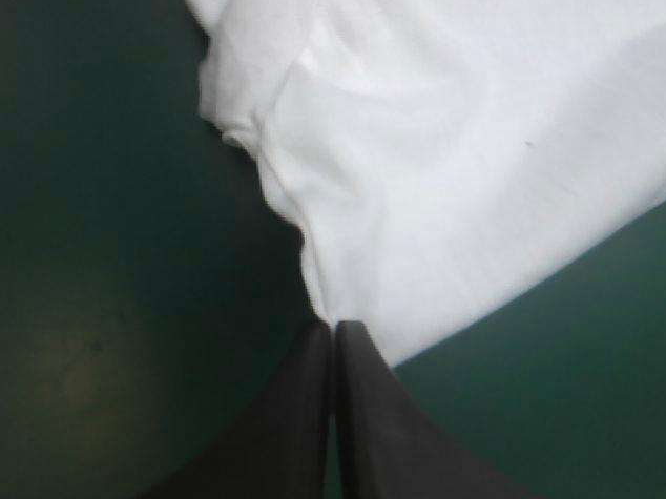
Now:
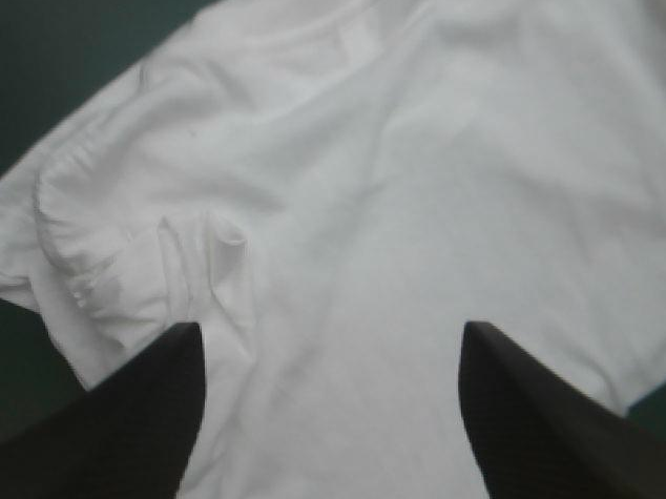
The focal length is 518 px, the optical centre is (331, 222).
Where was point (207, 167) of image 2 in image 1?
out of view
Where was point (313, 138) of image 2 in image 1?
out of view
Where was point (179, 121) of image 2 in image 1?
out of view
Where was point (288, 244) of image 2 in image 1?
[648, 109]
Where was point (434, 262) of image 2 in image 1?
out of view
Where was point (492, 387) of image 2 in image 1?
on the gripper
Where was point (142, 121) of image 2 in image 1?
out of view
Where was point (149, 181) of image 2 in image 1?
out of view
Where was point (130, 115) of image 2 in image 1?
out of view
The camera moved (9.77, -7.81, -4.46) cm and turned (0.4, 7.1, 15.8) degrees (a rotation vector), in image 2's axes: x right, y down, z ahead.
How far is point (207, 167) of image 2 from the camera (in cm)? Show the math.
Same point in image 1: out of view, so can't triangulate
Depth ≈ 23.6 cm
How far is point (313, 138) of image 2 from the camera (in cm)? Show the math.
Same point in image 1: out of view, so can't triangulate
Depth ≈ 25.2 cm
